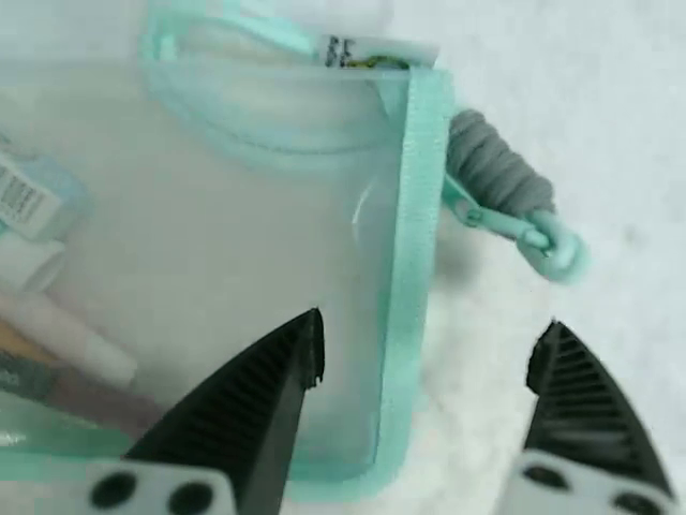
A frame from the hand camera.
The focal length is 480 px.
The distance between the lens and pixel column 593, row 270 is 6.6 inches.
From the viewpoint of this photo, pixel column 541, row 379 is 4.4 inches away.
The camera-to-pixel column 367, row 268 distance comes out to 6.6 inches.
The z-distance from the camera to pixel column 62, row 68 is 6.3 inches.
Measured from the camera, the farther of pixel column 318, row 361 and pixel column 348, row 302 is pixel column 348, row 302.
